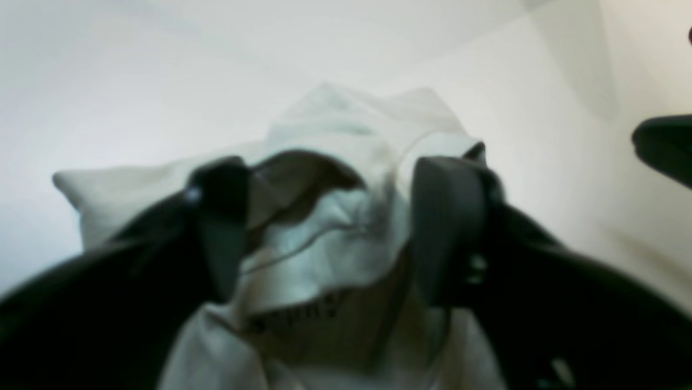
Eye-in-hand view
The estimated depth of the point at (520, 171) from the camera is 29 cm.
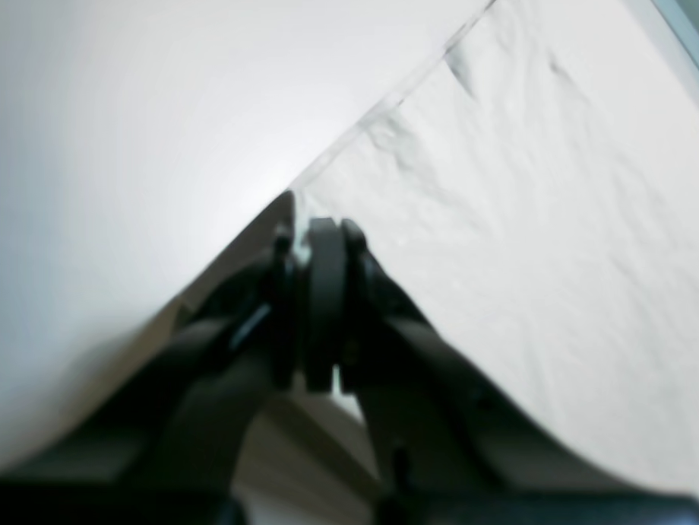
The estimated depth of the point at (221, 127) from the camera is 22 cm.
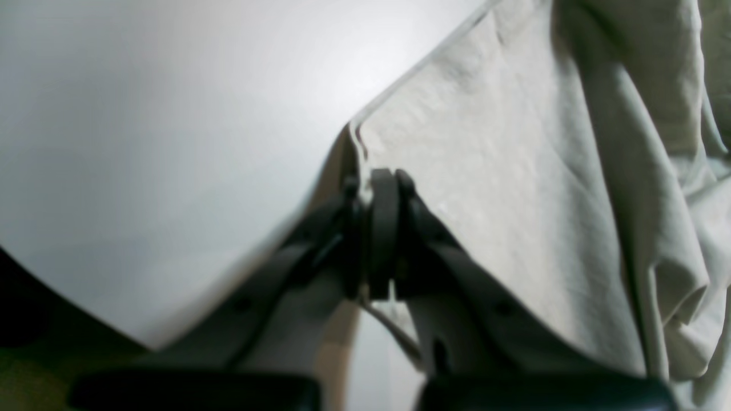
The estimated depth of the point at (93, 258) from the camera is 9 cm.
